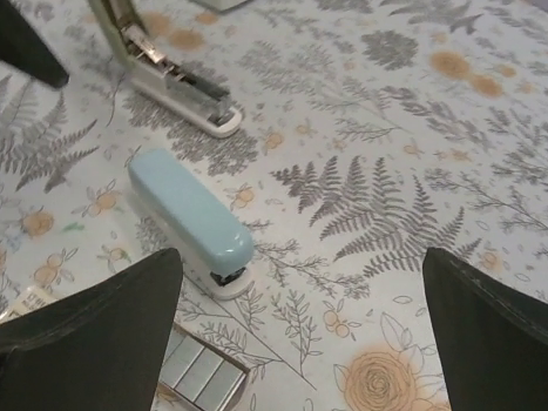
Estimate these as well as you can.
The camera is separated from the point at <21, 36> by 17 cm.
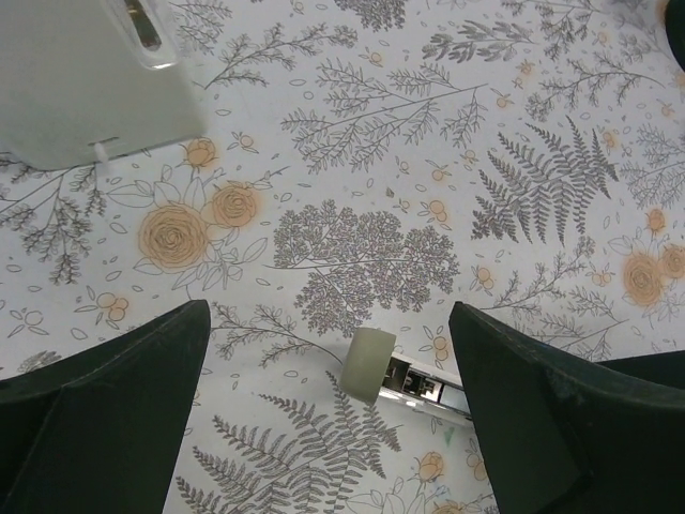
The camera is separated from the point at <198, 223> by 26 cm.
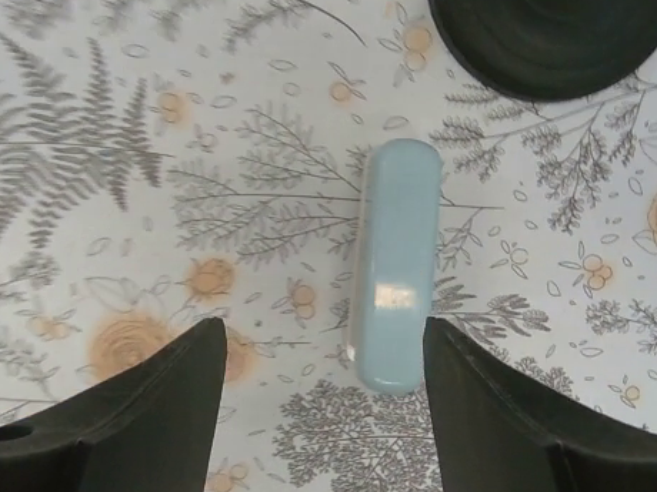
The camera is separated from the point at <106, 134> by 26 cm.
